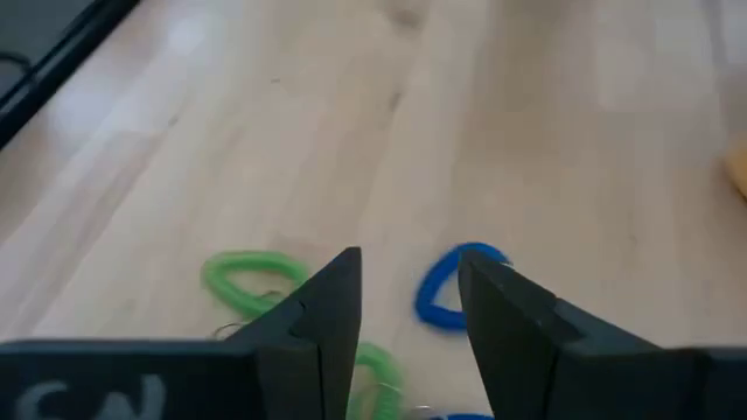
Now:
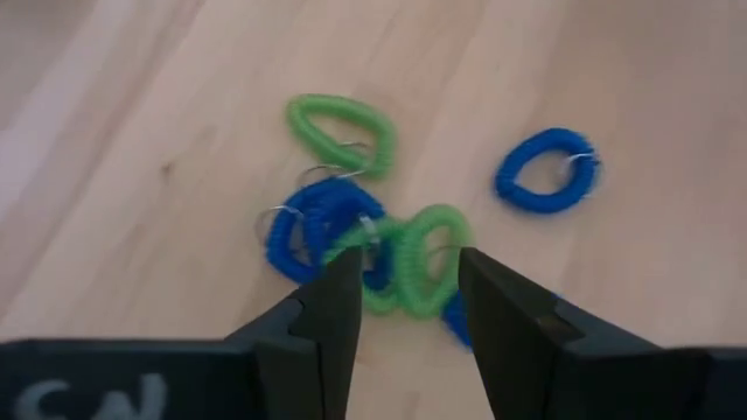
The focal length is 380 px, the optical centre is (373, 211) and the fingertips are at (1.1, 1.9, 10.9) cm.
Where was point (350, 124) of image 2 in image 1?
[266, 274]
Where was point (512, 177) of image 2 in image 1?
[432, 300]
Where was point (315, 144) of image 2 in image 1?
[233, 300]
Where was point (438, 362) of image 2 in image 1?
out of view
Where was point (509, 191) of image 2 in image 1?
[430, 314]
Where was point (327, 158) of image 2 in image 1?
[244, 313]
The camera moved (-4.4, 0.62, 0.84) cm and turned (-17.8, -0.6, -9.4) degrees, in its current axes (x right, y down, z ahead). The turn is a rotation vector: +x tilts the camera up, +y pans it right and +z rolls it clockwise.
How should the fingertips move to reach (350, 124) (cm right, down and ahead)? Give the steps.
In image 1: (266, 274)
Lens distortion: small
Corrected for the turn = (266, 274) rotated by (17.8, 0.6, 9.4) degrees = (271, 137)
Parallax in x = 271 − 350 = -79 px
Pixels from centre = 271 − 373 = -102 px
Depth = (focal length × move right − pixels from centre × move ahead) ÷ parallax = (380 × (-4.4) − (-102) × 0.84) ÷ (-79) = (-1672 − (-85.68)) ÷ (-79) = -1586.32 ÷ (-79) = 20.1 cm
Right of the camera = (x − centre x) × depth ÷ focal length = (350 − 373) × 20.1 ÷ 380 = -1.2 cm
Down from the camera = (y − centre y) × depth ÷ focal length = (124 − 211) × 20.1 ÷ 380 = -4.6 cm
Offset = (right, down, depth) − fingertips = (-1.2, -4.6, 20.1) − (1.1, 1.9, 10.9) = (-2.3, -6.5, 9.2) cm
Between the fingers? no
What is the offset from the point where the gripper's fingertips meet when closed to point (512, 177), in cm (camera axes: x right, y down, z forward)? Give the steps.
In image 1: (432, 300)
Lens distortion: small
Corrected for the turn = (432, 300) rotated by (17.8, 0.6, 9.4) degrees = (429, 189)
Parallax in x = 429 − 512 = -83 px
Pixels from centre = 429 − 373 = 56 px
Depth = (focal length × move right − pixels from centre × move ahead) ÷ parallax = (380 × (-4.4) − 56 × 0.84) ÷ (-83) = (-1672 − 47.04) ÷ (-83) = -1719.04 ÷ (-83) = 20.7 cm
Right of the camera = (x − centre x) × depth ÷ focal length = (512 − 373) × 20.7 ÷ 380 = 7.6 cm
Down from the camera = (y − centre y) × depth ÷ focal length = (177 − 211) × 20.7 ÷ 380 = -1.9 cm
Offset = (right, down, depth) − fingertips = (7.6, -1.9, 20.7) − (1.1, 1.9, 10.9) = (6.5, -3.8, 9.8) cm
Between the fingers? no
